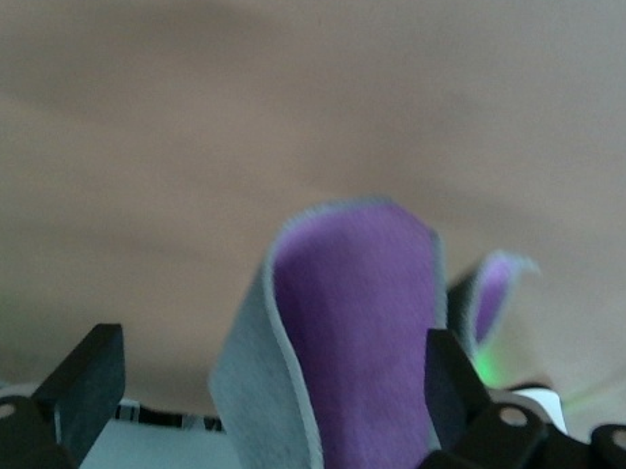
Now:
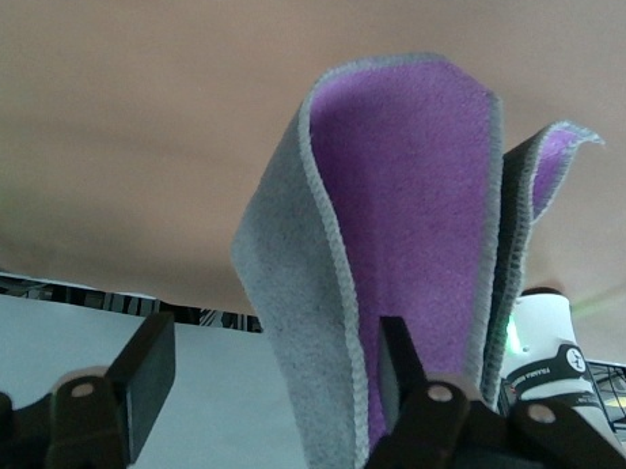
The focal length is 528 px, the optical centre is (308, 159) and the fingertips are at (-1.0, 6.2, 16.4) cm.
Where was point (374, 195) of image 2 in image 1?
[336, 329]
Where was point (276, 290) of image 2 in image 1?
[250, 429]
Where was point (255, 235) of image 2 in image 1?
[230, 374]
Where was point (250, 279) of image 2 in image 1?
[227, 416]
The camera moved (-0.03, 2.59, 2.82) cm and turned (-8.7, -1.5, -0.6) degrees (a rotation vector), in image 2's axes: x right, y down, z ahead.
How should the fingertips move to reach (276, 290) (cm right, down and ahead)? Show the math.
In image 1: (250, 429)
Lens distortion: small
Corrected for the turn = (250, 429) rotated by (8.7, 1.5, 0.6) degrees = (265, 333)
Parallax in y = 333 - 290 = 43 px
Pixels from centre = 333 - 159 = 174 px
Depth = (focal length * move down - pixels from centre * move ahead) / parallax = (528 * 2.59 - 174 * 2.82) / 43 = (1367.52 - 490.68) / 43 = 876.84 / 43 = 20.4 cm
Right of the camera = (x - centre x) * depth / focal length = (276 - 308) * 20.4 / 528 = -1.2 cm
Down from the camera = (y - centre y) * depth / focal length = (290 - 159) * 20.4 / 528 = 5.1 cm
Offset = (right, down, depth) - fingertips = (-1.2, 5.1, 20.4) - (-1.0, 6.2, 16.4) = (-0.2, -1.1, 4.0) cm
Between the fingers? no
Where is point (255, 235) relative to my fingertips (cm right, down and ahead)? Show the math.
In image 1: (230, 374)
Lens distortion: small
Corrected for the turn = (230, 374) rotated by (8.7, 1.5, 0.6) degrees = (246, 284)
Parallax in y = 284 - 235 = 49 px
Pixels from centre = 284 - 159 = 125 px
Depth = (focal length * move down - pixels from centre * move ahead) / parallax = (528 * 2.59 - 125 * 2.82) / 49 = (1367.52 - 352.5) / 49 = 1015.02 / 49 = 20.7 cm
Right of the camera = (x - centre x) * depth / focal length = (255 - 308) * 20.7 / 528 = -2.1 cm
Down from the camera = (y - centre y) * depth / focal length = (235 - 159) * 20.7 / 528 = 3.0 cm
Offset = (right, down, depth) - fingertips = (-2.1, 3.0, 20.7) - (-1.0, 6.2, 16.4) = (-1.1, -3.2, 4.3) cm
Between the fingers? no
